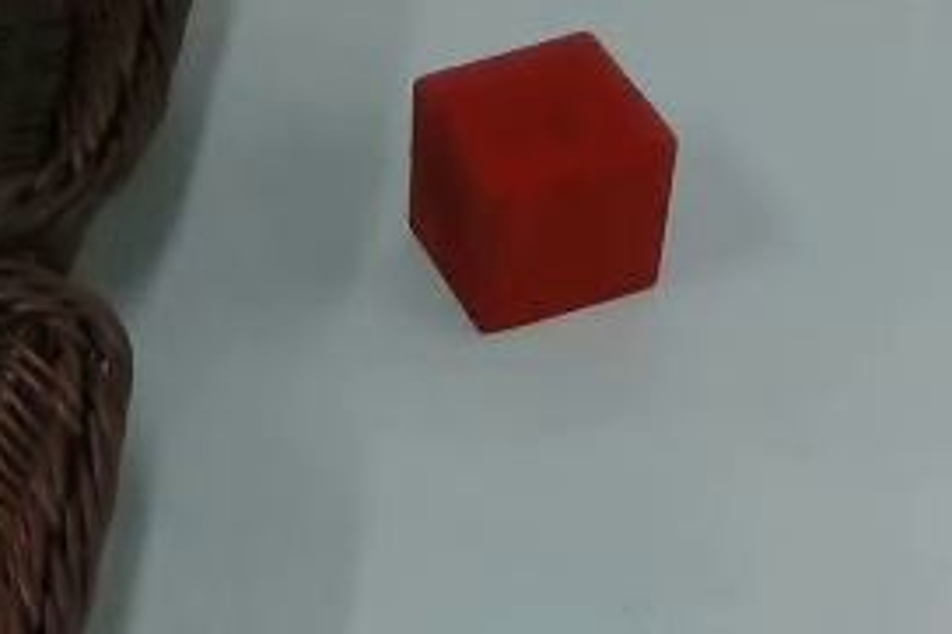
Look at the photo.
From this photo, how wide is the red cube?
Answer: 7 centimetres
